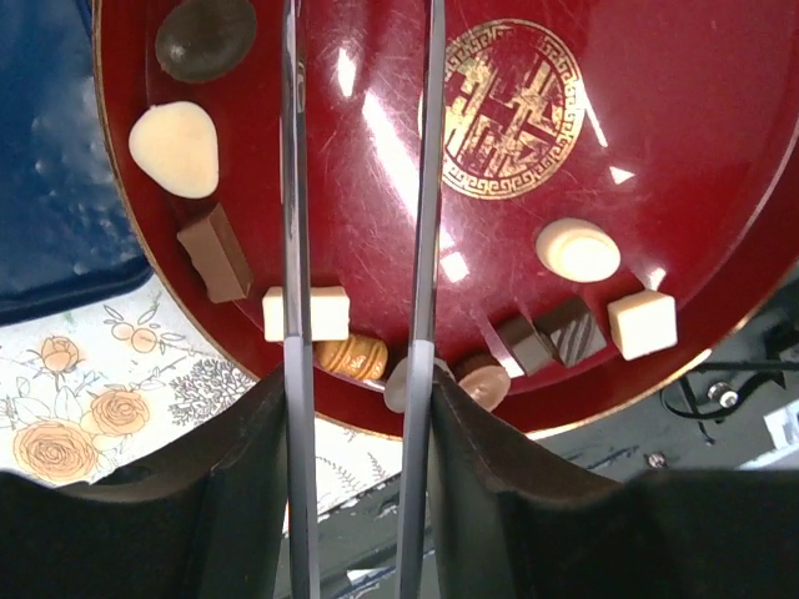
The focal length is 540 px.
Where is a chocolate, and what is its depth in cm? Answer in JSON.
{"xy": [209, 240], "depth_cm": 20.7}
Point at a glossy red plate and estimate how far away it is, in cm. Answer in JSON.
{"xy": [664, 119], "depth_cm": 23.0}
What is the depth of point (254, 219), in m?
0.225
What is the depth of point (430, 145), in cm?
12.7
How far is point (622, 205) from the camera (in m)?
0.244
